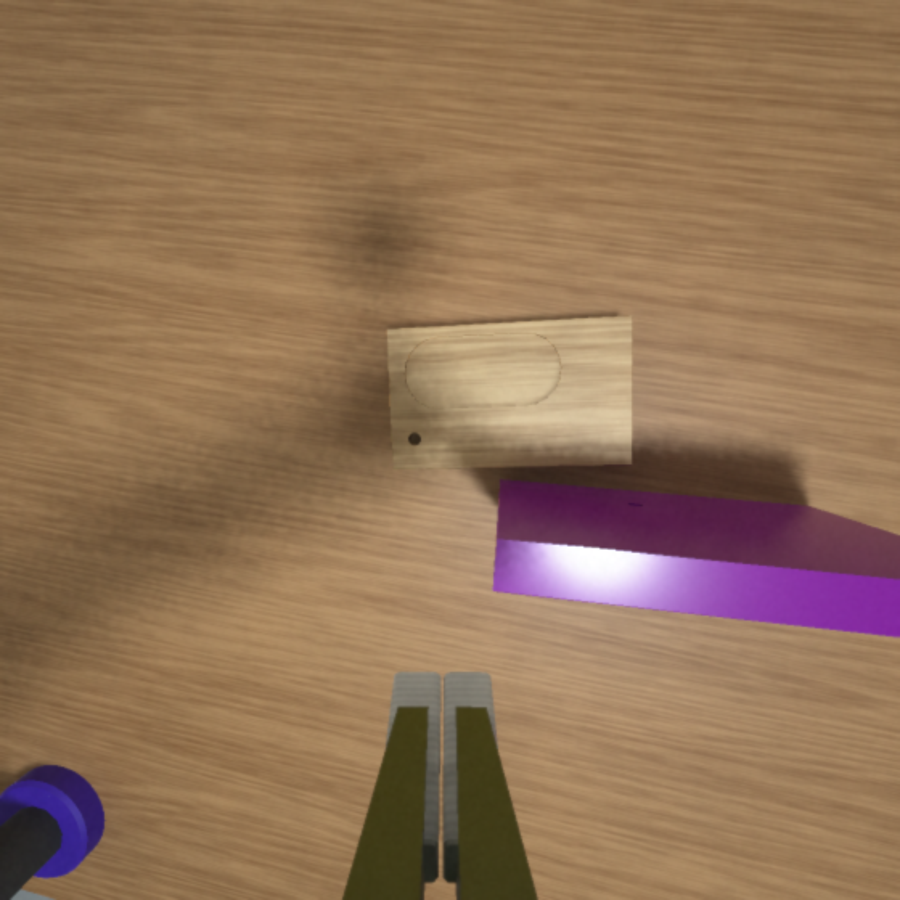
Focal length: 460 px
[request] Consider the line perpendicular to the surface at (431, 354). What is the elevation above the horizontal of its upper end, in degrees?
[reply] 90 degrees
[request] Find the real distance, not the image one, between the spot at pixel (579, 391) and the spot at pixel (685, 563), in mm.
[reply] 148 mm
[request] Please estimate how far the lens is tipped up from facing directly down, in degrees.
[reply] 9 degrees
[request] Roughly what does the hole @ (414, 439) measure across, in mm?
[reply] 9 mm
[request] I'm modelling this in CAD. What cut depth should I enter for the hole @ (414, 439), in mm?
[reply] 12 mm
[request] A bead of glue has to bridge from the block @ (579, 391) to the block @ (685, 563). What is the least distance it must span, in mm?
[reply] 12 mm
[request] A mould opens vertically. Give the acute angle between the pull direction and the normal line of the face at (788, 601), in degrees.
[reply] 0 degrees
